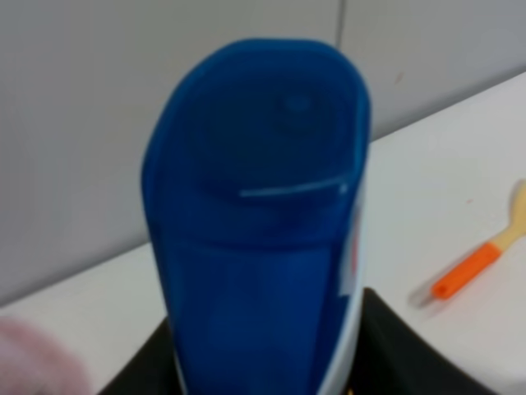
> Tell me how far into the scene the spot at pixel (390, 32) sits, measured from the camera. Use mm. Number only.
418
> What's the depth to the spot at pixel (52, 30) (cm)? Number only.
29
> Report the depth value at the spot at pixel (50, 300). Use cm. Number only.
38
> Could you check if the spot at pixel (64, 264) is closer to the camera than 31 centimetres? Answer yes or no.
No
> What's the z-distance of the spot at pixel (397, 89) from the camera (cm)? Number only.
48
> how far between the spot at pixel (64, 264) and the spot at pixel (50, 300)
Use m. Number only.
0.04
